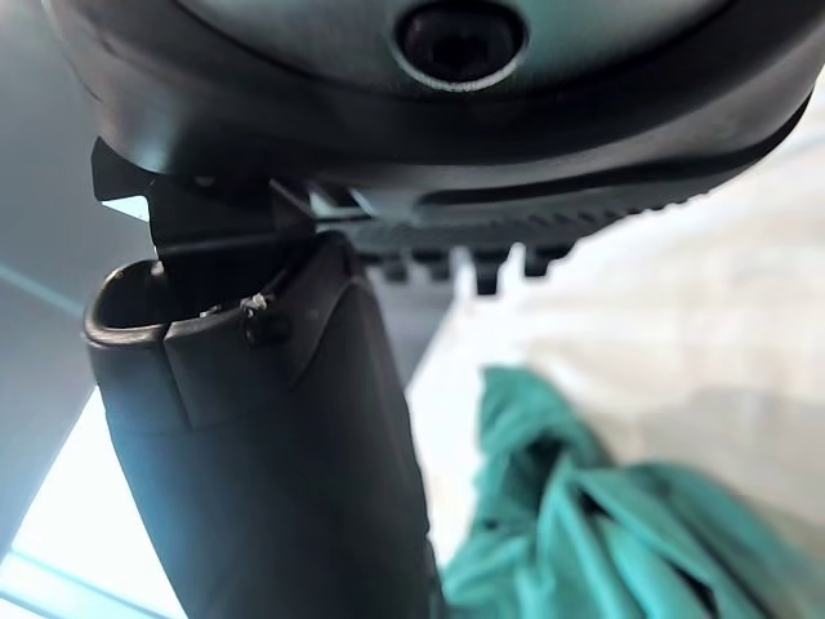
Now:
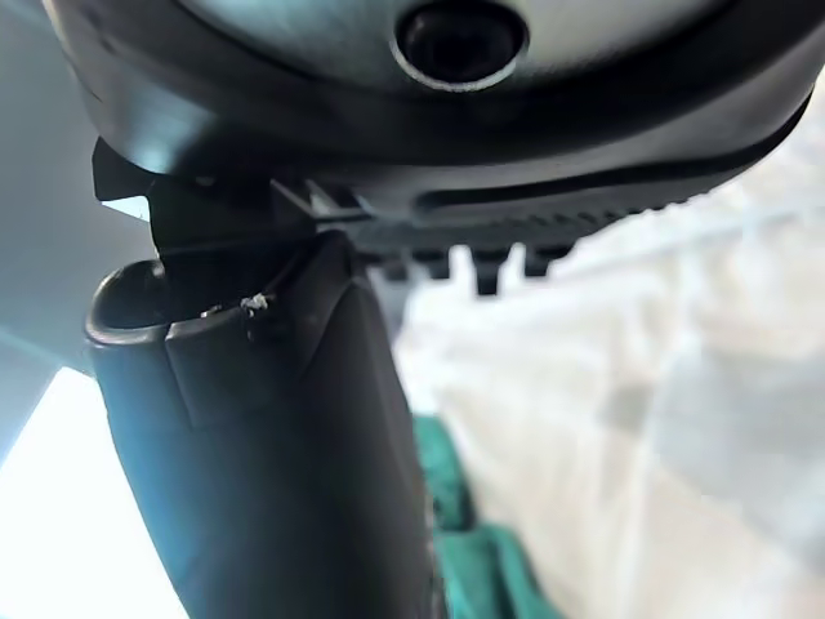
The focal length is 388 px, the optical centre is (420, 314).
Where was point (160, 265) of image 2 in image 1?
on the gripper
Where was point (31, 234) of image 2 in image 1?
[81, 194]
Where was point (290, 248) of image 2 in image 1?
on the gripper
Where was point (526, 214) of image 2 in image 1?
on the gripper
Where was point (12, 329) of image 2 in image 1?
[62, 292]
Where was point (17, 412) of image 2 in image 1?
[66, 375]
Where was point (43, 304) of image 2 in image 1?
[92, 267]
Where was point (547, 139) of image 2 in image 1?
on the gripper
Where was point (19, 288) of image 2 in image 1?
[69, 250]
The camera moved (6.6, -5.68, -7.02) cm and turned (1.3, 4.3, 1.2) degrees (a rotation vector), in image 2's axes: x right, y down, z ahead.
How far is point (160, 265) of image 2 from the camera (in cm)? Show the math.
Match in image 1: it moves with the camera, so can't triangulate
Estimated depth ~ 6.2 cm
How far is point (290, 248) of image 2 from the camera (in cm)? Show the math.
Match in image 1: it moves with the camera, so can't triangulate
Estimated depth ~ 6.1 cm
